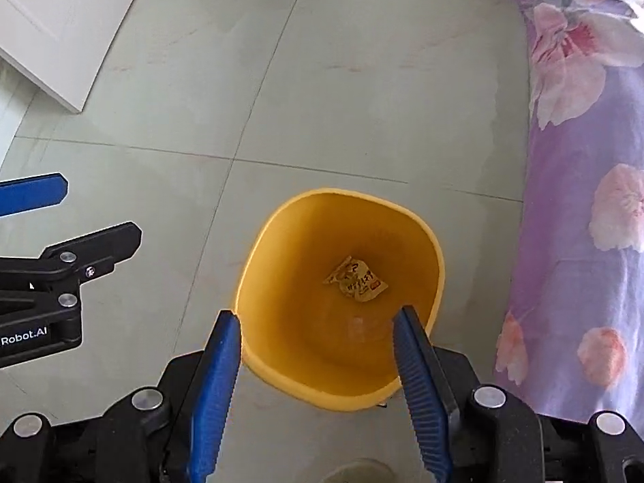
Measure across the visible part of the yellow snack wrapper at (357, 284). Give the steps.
Real span ≈ 7.4 cm
Opposite edges: (337, 265), (372, 299)
Span in pixels = √((372 − 337)² + (299 − 265)²) = 49 px
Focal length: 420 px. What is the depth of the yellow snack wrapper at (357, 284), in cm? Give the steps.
Distance from the camera = focal length × real span / span in pixels = 420 × 7.4 / 49 = 63.4 cm
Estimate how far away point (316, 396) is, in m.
0.39
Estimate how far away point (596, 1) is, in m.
0.36
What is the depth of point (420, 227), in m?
0.43
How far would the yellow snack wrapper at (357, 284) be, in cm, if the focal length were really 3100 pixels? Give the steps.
Distance from the camera = focal length × real span / span in pixels = 3100 × 7.4 / 49 = 468.2 cm
